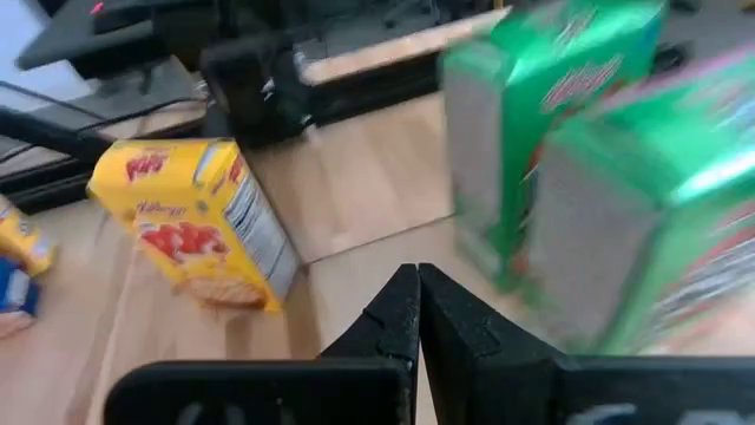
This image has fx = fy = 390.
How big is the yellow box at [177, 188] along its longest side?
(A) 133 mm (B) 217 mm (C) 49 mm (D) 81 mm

A

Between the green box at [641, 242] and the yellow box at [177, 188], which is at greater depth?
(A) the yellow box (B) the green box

A

